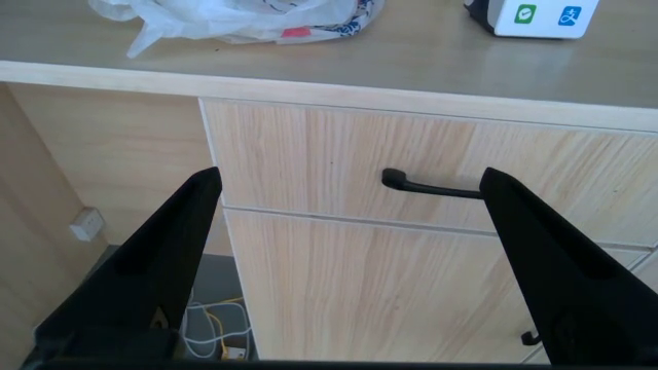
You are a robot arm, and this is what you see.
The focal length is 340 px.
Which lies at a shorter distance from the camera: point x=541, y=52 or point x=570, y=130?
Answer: point x=570, y=130
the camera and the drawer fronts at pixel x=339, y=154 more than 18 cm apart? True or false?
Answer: True
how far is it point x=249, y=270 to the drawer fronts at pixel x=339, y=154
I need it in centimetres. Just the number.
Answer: 22.8
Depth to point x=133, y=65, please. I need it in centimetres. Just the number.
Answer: 27.5
